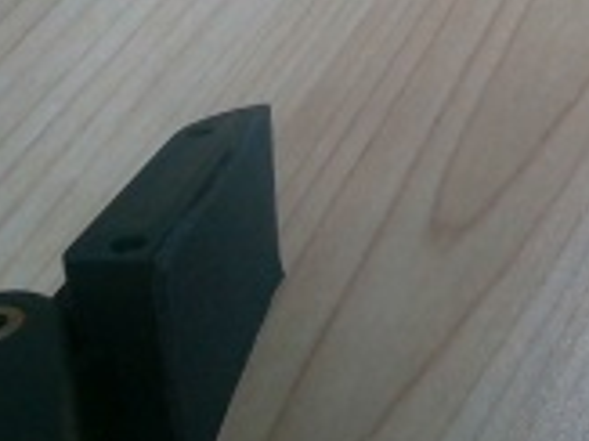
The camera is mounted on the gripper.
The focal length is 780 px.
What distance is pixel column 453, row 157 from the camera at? Around 11.4 cm
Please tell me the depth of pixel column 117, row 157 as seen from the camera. Around 12.2 cm
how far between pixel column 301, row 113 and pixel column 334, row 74 Around 0.8 cm
